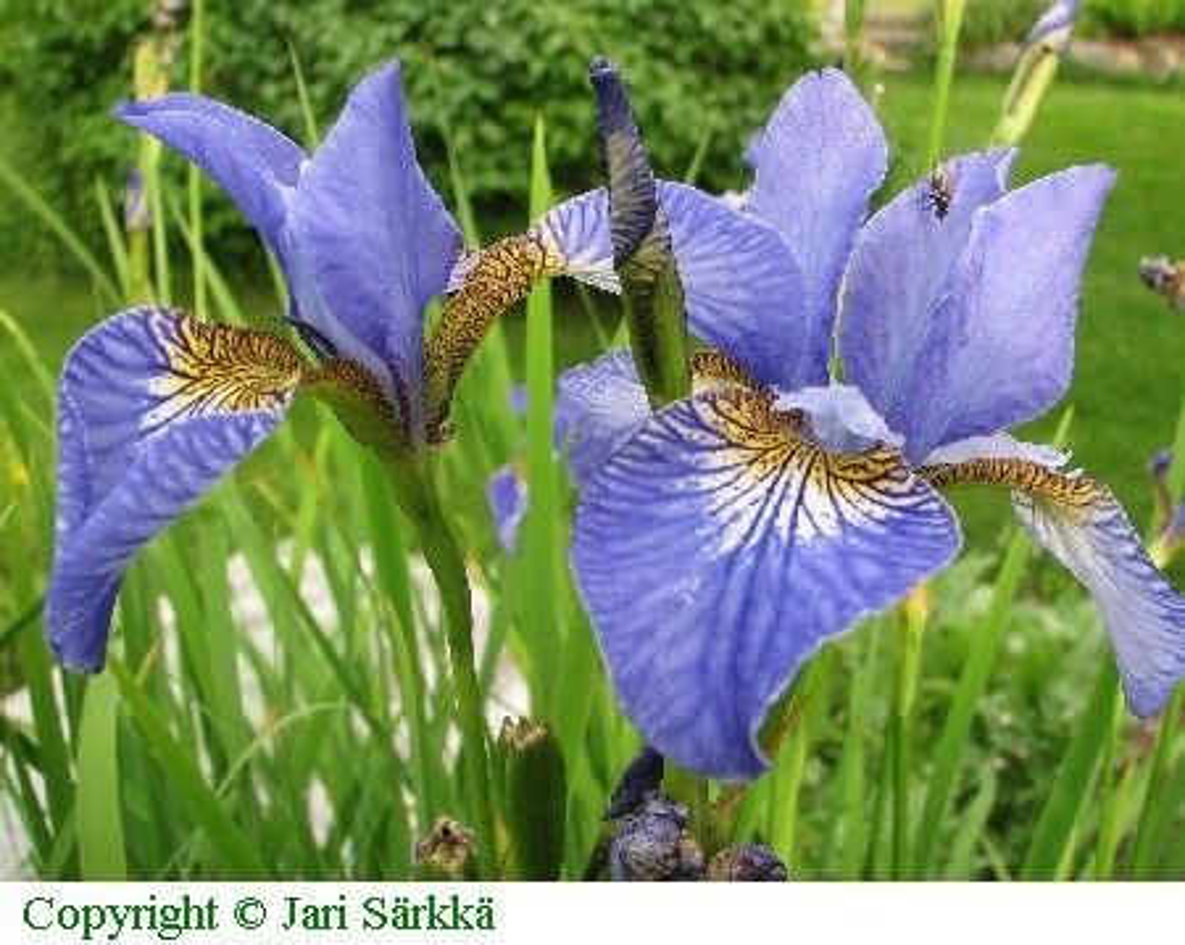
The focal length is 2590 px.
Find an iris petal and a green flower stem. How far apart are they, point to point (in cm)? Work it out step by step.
Iris petal: pixel (738, 567), depth ≈ 29.8 cm
Green flower stem: pixel (459, 633), depth ≈ 32.7 cm
Offset across the image ≈ 3.5 cm
Depth offset = 32.7 − 29.8 = 2.9 cm
Straight-line distance = √(offset across the image² + depth offset²) = √(3.5² + 2.9²) = 4.5 cm
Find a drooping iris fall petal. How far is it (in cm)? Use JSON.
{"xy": [148, 448], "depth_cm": 30.6}
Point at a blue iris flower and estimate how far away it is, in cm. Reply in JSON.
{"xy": [230, 375], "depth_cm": 33.4}
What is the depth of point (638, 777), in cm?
32.8
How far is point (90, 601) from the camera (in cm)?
30.2
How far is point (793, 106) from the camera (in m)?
0.354
